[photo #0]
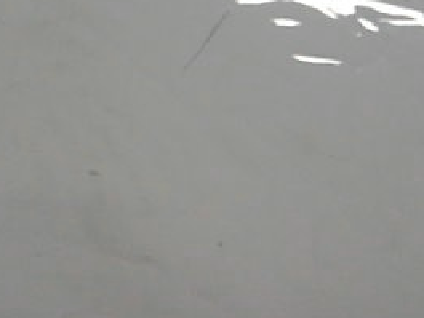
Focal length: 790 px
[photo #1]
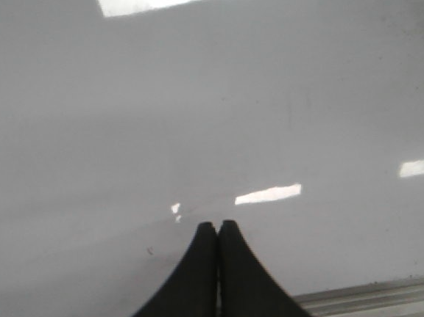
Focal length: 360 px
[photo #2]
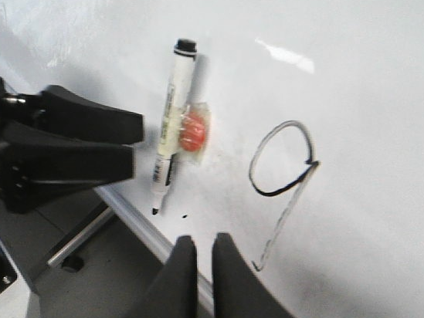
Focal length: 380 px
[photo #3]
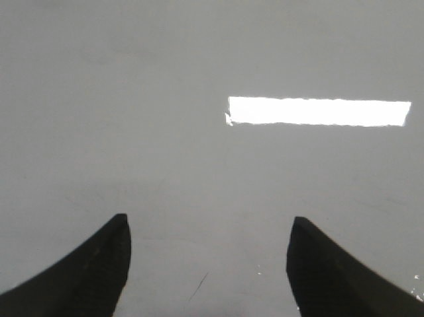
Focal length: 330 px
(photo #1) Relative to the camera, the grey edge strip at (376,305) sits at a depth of 14.3 cm.
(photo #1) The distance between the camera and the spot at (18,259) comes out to 15.1 cm.
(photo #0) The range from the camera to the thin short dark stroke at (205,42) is 17.3 cm.
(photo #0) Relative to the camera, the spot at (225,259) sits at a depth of 16.4 cm.
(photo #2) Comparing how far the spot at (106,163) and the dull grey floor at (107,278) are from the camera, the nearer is the spot at (106,163).
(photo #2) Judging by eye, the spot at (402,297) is 20.2 cm from the camera.
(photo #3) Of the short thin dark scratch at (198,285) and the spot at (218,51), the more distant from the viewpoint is the spot at (218,51).
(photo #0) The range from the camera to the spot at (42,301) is 16.1 cm.
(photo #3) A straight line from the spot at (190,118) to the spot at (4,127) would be 11.2 cm long.
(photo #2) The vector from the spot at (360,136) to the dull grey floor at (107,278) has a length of 128.9 cm.
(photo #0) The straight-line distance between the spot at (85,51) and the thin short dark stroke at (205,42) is 2.6 cm.
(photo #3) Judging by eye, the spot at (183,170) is 19.9 cm from the camera.
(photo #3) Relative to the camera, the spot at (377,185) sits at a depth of 20.3 cm.
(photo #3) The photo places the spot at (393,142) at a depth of 21.1 cm.
